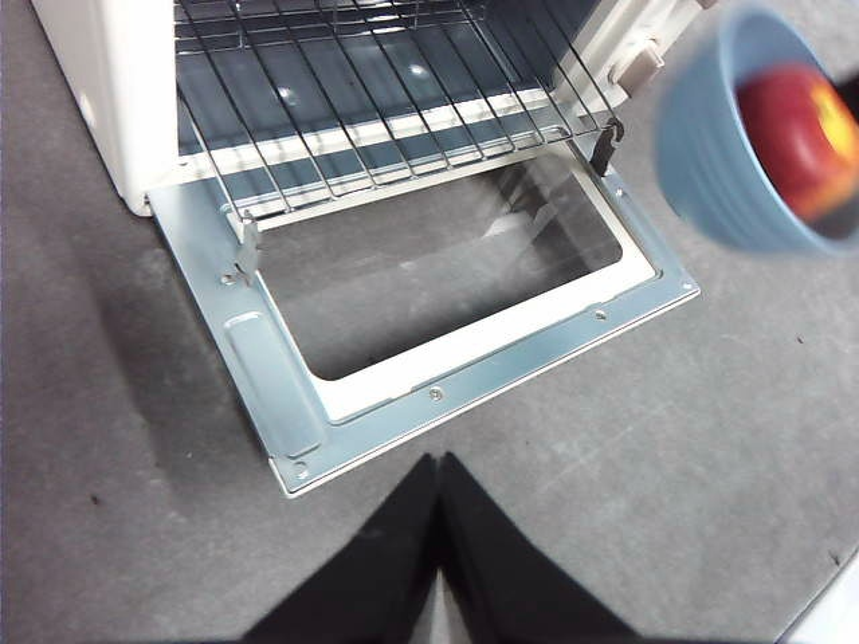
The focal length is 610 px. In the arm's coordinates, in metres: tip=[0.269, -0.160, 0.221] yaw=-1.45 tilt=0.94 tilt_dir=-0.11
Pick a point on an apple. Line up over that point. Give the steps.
Apple: at (800, 126)
Going straight down, the gripper lands at: (315, 601)
Error right in the picture ≈ 0.174 m
Error up in the picture ≈ 0.179 m
Picture right, in the arm's axes = (cos(yaw), sin(yaw)) = (cos(-1.45), sin(-1.45)) = (0.121, -0.993)
Picture up, in the arm's axes = (-sin(yaw), cos(yaw)) = (0.993, 0.121)
Move = error right × picture right + error up × picture up = 0.174 × (0.121, -0.993) + 0.179 × (0.993, 0.121) = (0.199, -0.151) m
Goal = tip + move = (0.269, -0.160) + (0.199, -0.151) = (0.468, -0.311) m
Distance to move = √(0.199² + (-0.151)²) = 0.250 m
Already lined up (within 0.02 m)? 0.250 ≥ 0.02, so no
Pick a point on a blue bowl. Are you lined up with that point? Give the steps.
Blue bowl: at (714, 180)
Going straight down, the gripper lands at: (315, 601)
Error right in the picture ≈ 0.139 m
Error up in the picture ≈ 0.158 m
Picture right, in the arm's axes = (cos(yaw), sin(yaw)) = (cos(-1.45), sin(-1.45)) = (0.121, -0.993)
Picture up, in the arm's axes = (-sin(yaw), cos(yaw)) = (0.993, 0.121)
Move = error right × picture right + error up × picture up = 0.139 × (0.121, -0.993) + 0.158 × (0.993, 0.121) = (0.174, -0.119) m
Goal = tip + move = (0.269, -0.160) + (0.174, -0.119) = (0.443, -0.279) m
Distance to move = √(0.174² + (-0.119)²) = 0.211 m
Lined up (within 0.02 m)? 0.211 ≥ 0.02, so no
